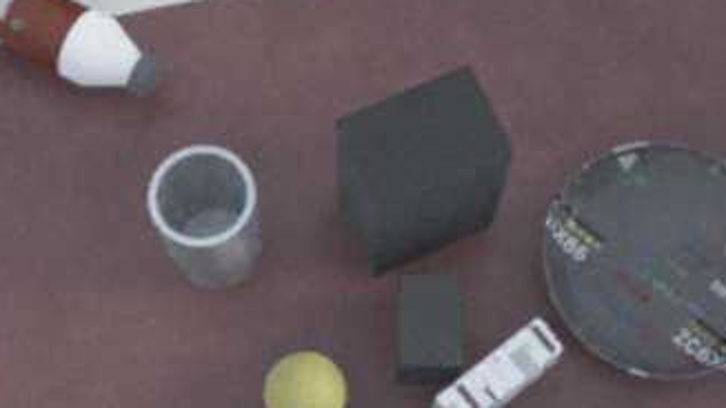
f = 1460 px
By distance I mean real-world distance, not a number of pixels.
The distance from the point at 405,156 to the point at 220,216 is 21 cm.
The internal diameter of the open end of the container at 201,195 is 6 cm.
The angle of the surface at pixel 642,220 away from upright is 90°.
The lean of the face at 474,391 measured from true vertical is 90°.
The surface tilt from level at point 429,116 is 0°.
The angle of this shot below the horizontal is 72°.
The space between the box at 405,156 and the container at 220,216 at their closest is 6 cm.
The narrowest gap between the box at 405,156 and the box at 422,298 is 2 cm.
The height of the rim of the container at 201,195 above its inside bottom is 12 cm.
